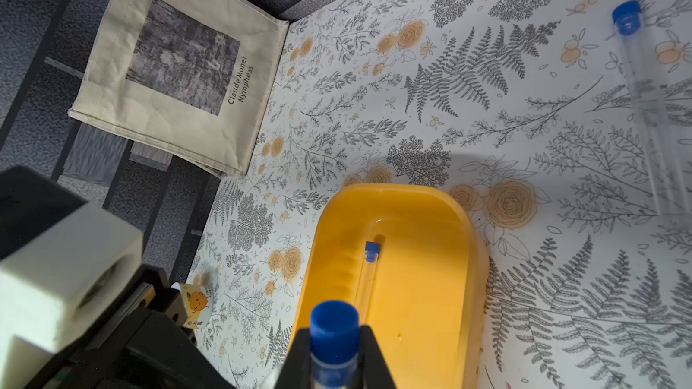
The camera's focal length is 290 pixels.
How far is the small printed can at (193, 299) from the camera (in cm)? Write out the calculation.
Physical size: about 7.7 cm
Edge pixels: (189, 284), (202, 326)
Size in pixels = sqrt((202 - 189)^2 + (326 - 284)^2) = 44 px
Distance = focal length * physical size / size in pixels = 290 * 7.7 / 44 = 50.8 cm
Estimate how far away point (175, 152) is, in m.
0.570
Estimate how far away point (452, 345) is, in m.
0.242
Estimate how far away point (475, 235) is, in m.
0.200
